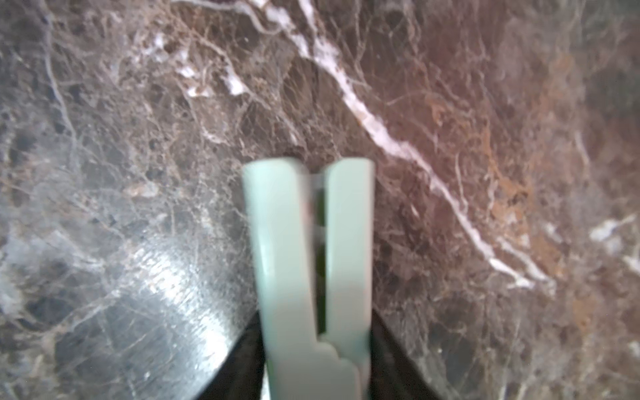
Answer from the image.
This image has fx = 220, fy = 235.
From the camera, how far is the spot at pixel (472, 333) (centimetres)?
10.6 cm
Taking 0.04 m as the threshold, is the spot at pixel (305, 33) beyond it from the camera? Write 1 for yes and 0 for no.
1
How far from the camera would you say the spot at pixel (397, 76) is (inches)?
3.9 in
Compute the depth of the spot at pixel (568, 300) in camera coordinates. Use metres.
0.112 m
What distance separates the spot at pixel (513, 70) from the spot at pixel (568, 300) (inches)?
4.3 in
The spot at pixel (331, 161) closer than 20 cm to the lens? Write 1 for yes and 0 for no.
1
